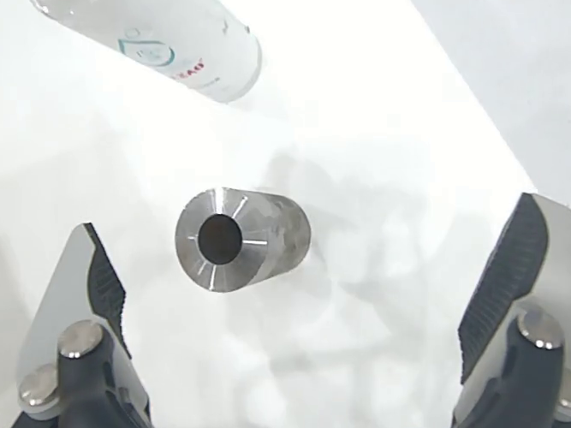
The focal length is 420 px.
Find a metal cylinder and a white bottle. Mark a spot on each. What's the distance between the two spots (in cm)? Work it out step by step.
Metal cylinder: at (239, 241), depth ≈ 14.4 cm
White bottle: at (127, 3), depth ≈ 12.6 cm
Gap in the image plane ≈ 8.2 cm
Depth gap = 14.4 − 12.6 = 1.8 cm
Straight-line distance = √(gap in the image plane² + depth gap²) = √(8.2² + 1.8²) = 8.4 cm
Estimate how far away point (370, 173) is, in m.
0.182
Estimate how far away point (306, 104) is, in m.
0.191
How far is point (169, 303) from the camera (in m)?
0.212
